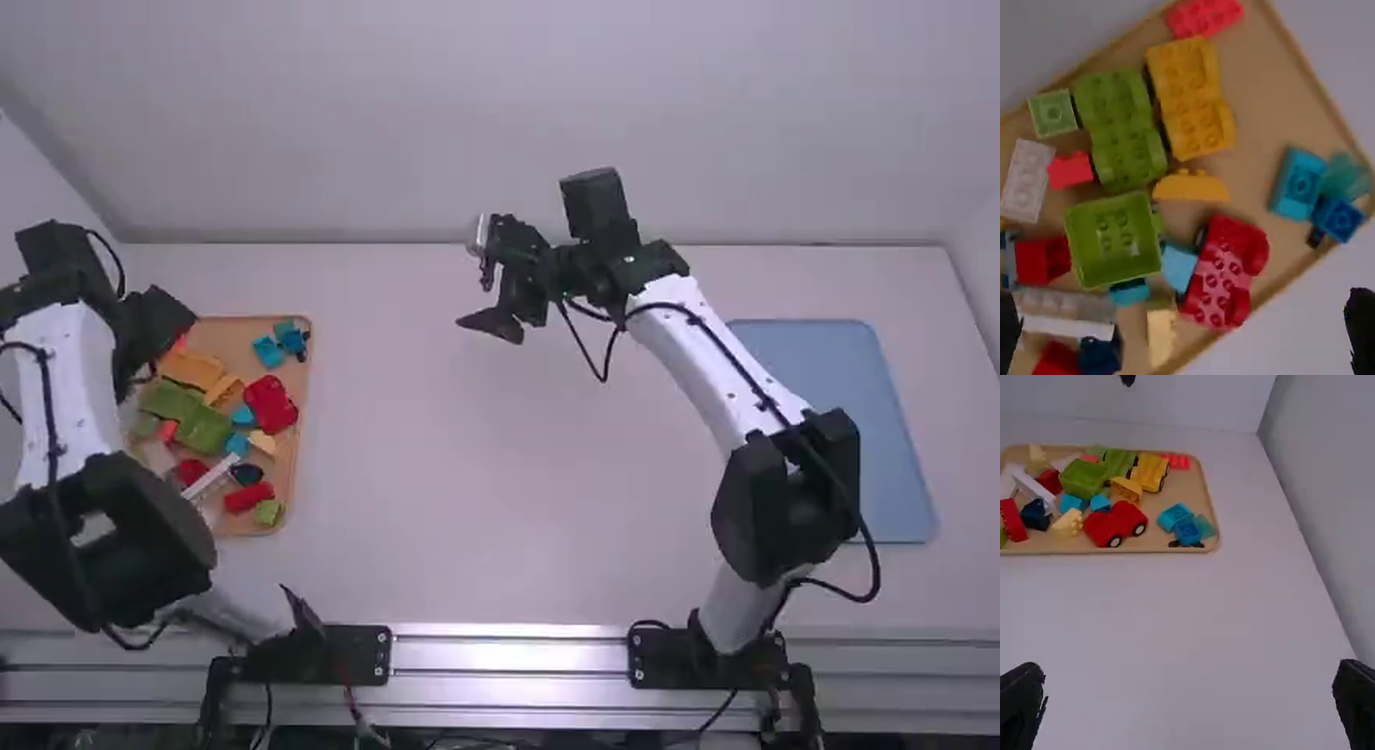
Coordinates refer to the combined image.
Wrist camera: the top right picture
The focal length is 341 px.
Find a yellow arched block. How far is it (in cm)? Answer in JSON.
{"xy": [1192, 188], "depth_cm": 27.4}
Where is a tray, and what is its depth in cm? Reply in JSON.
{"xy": [1279, 87], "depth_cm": 31.2}
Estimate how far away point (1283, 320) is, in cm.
32.8
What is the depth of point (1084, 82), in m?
0.268
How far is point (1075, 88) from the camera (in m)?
0.267
